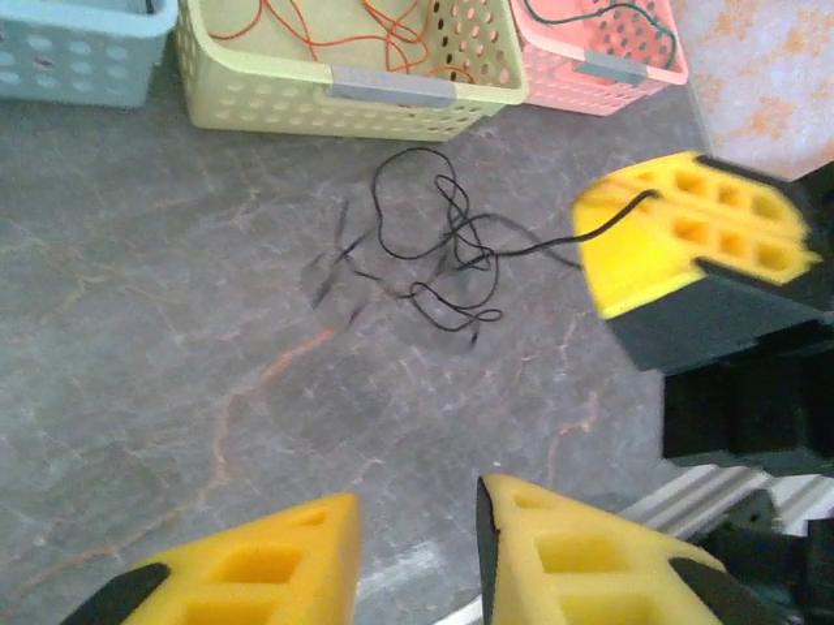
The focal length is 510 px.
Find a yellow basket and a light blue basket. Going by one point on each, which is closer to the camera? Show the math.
Yellow basket: pixel (256, 81), depth ≈ 26.1 cm
Light blue basket: pixel (68, 51), depth ≈ 22.8 cm
Compare the depths: 22.8 < 26.1
Closer to the camera: light blue basket
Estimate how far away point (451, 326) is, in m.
0.367
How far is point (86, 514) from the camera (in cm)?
23.8
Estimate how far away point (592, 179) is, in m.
0.486
